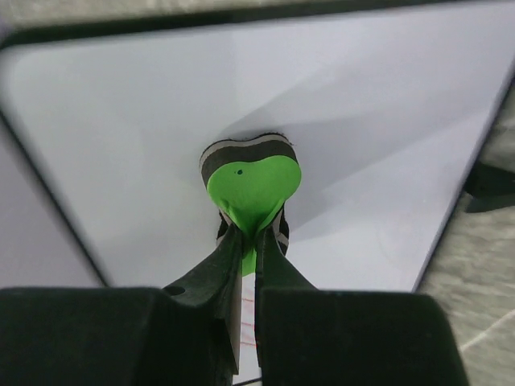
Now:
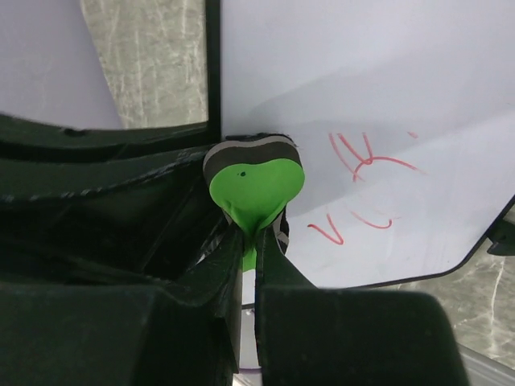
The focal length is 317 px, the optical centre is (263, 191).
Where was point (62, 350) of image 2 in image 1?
on the gripper
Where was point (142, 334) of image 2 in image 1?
on the gripper
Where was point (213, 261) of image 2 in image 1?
on the gripper
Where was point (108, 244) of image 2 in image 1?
out of view
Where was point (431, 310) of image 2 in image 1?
on the gripper
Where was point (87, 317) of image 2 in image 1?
on the gripper
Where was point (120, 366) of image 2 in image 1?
on the gripper
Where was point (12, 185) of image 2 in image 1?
out of view
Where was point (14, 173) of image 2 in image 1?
out of view
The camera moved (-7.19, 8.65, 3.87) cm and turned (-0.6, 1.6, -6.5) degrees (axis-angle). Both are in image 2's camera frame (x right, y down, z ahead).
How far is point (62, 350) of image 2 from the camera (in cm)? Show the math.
Same point in image 1: it moves with the camera, so can't triangulate
Depth by eye ~ 3.0 cm
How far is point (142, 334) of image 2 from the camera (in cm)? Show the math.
Same point in image 1: it moves with the camera, so can't triangulate
Depth by eye ~ 3.1 cm
